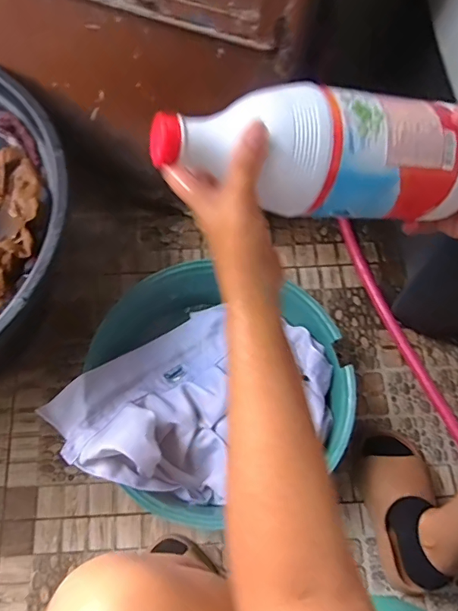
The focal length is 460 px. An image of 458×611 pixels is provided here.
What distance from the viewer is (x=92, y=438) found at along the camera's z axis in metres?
0.571

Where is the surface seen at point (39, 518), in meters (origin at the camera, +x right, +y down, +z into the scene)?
(-0.282, 0.318, 0.638)

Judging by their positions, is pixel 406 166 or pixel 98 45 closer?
pixel 406 166

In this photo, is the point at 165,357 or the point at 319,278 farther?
the point at 319,278

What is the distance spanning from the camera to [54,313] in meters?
0.777

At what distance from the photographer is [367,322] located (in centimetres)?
80.9

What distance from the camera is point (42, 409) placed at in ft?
1.903

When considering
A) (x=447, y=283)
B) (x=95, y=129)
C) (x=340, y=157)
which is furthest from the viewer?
(x=447, y=283)

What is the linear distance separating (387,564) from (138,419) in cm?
40.1

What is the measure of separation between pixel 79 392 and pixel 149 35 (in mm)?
450

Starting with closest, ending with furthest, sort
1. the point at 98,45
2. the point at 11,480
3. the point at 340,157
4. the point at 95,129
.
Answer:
the point at 340,157 < the point at 98,45 < the point at 11,480 < the point at 95,129

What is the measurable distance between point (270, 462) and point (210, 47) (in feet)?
1.557

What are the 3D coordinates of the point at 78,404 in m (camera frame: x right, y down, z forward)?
(-0.203, 0.136, 0.592)

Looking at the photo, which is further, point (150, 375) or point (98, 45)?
point (150, 375)

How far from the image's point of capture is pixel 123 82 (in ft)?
2.077

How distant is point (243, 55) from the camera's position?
0.533m

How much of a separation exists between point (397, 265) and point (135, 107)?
0.513 m

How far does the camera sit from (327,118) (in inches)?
12.18

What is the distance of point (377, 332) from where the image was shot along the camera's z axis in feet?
2.632

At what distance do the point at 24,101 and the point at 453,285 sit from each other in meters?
0.735

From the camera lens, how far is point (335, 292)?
832 mm

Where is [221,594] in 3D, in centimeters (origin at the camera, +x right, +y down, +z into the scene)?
(-0.6, 18.5, 27.9)

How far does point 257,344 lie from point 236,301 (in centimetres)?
3.3
